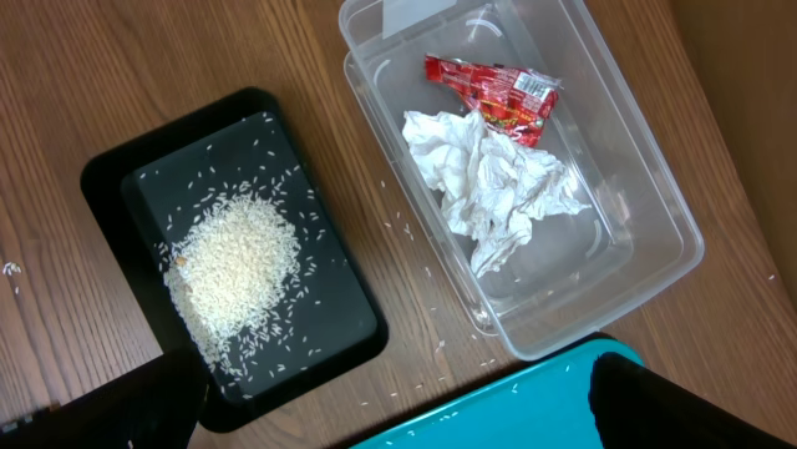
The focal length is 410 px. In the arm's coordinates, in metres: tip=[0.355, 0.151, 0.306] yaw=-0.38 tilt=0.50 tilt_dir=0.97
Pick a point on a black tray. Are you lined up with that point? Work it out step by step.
Black tray: pixel (336, 318)
Going straight down, the gripper lands at: (362, 270)
Offset right in the image ≈ -0.025 m
Offset up in the image ≈ -0.048 m
Image right, in the arm's axes = (cos(yaw), sin(yaw)) = (cos(-0.38), sin(-0.38)) = (0.929, -0.371)
Image up, in the arm's axes = (-sin(yaw), cos(yaw)) = (0.371, 0.929)
Move = offset right · image right + offset up · image up = -0.025 · (0.929, -0.371) + (-0.048) · (0.371, 0.929) = (-0.041, -0.035) m
New position = tip + move = (0.355, 0.151) + (-0.041, -0.035) = (0.314, 0.116) m
Distance to move = √((-0.041)² + (-0.035)²) = 0.054 m
Lined up (within 0.02 m)? 0.054 ≥ 0.02, so no
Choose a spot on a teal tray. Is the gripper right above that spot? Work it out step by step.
Teal tray: pixel (527, 412)
Going straight down, the gripper lands at: (362, 270)
Offset right in the image ≈ 0.170 m
Offset up in the image ≈ -0.145 m
Image right, in the arm's axes = (cos(yaw), sin(yaw)) = (cos(-0.38), sin(-0.38)) = (0.929, -0.371)
Image up, in the arm's axes = (-sin(yaw), cos(yaw)) = (0.371, 0.929)
Move = offset right · image right + offset up · image up = 0.170 · (0.929, -0.371) + (-0.145) · (0.371, 0.929) = (0.104, -0.198) m
New position = tip + move = (0.355, 0.151) + (0.104, -0.198) = (0.459, -0.047) m
Distance to move = √(0.104² + (-0.198)²) = 0.224 m
Lined up (within 0.02 m)? 0.224 ≥ 0.02, so no
